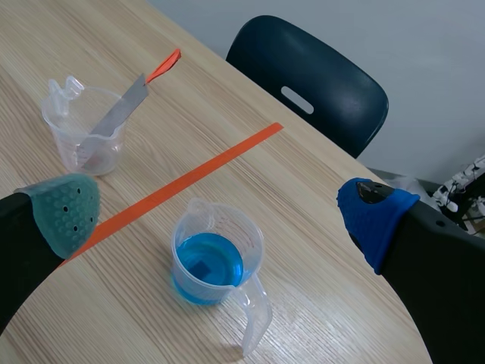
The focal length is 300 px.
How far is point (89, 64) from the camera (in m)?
0.535
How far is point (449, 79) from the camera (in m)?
1.249
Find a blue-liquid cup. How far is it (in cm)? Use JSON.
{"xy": [206, 220], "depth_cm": 33.0}
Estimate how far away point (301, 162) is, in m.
0.538
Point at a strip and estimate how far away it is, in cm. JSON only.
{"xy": [137, 210], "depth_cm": 38.5}
